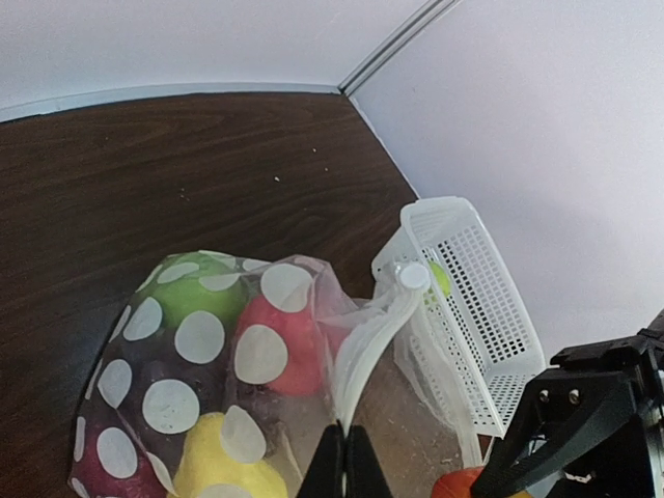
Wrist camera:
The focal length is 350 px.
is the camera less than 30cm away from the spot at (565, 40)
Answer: No
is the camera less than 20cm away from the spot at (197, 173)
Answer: No
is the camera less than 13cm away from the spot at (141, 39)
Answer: No
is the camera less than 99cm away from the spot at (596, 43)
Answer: Yes
